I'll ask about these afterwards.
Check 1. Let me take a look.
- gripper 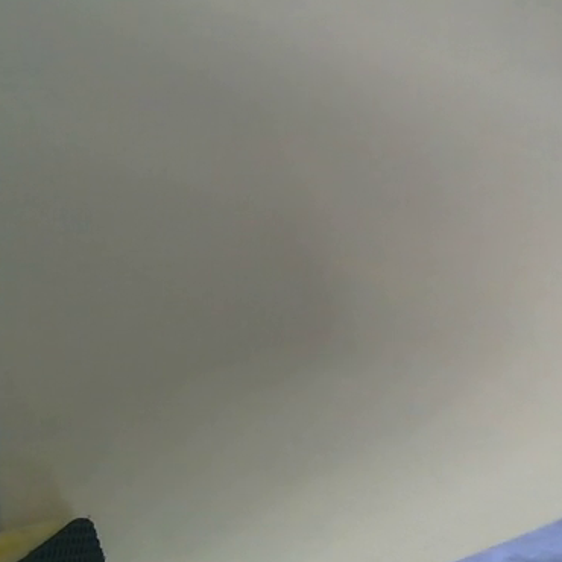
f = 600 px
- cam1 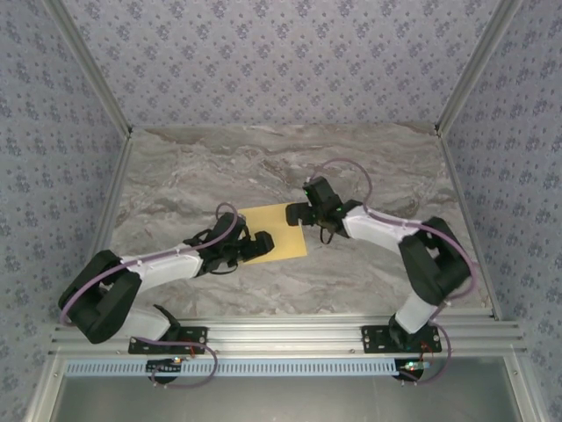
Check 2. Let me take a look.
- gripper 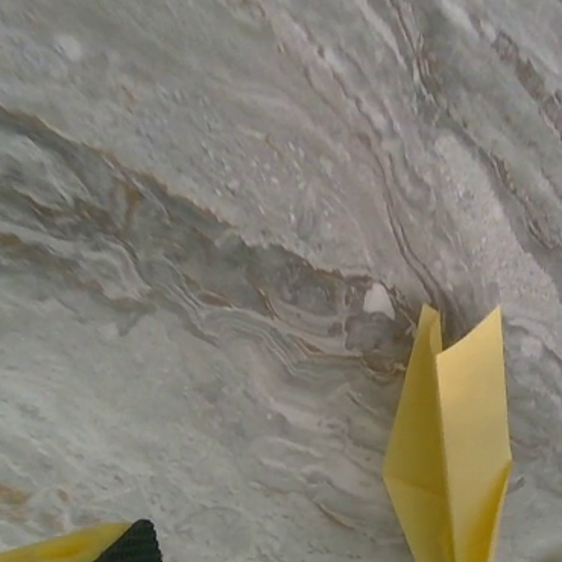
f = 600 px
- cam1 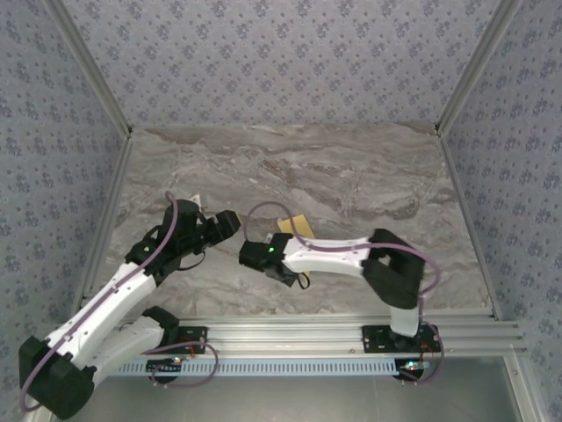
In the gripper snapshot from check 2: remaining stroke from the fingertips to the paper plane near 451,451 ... 17.9 cm.
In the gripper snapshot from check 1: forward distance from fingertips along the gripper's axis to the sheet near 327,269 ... 4.3 cm.
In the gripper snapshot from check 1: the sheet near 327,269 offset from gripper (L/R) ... 0.9 cm left.
